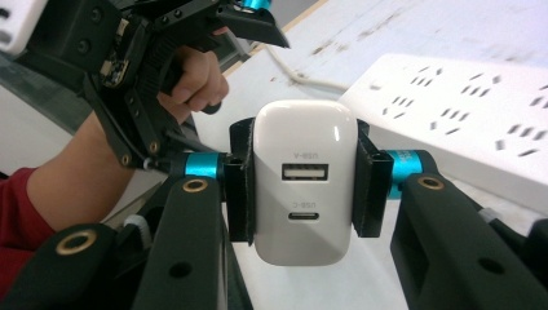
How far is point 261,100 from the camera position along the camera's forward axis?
1.354 feet

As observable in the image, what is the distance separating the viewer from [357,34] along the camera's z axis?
0.40m

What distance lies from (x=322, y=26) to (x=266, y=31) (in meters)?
0.35

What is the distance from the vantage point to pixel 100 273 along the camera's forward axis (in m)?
0.05

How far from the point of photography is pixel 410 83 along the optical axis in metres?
0.24

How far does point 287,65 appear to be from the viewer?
44.2 centimetres

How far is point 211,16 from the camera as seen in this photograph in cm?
16.7

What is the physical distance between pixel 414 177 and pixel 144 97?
0.512ft

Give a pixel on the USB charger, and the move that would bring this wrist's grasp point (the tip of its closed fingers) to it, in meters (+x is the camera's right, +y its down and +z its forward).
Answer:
[304,180], offset (0.002, 0.002, -0.016)

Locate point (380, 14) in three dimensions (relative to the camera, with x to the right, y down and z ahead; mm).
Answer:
(153, -201, 400)

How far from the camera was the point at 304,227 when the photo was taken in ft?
0.33

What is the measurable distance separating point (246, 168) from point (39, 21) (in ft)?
0.47

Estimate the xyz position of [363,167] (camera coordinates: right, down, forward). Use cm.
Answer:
(2.9, 0.4, 9.1)

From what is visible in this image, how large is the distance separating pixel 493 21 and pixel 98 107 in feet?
1.19

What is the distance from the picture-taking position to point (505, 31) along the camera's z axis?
0.26m

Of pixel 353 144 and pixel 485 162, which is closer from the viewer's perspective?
pixel 353 144

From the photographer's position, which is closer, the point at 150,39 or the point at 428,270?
the point at 428,270

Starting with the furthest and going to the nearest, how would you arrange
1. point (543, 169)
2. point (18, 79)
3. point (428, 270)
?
point (18, 79)
point (543, 169)
point (428, 270)
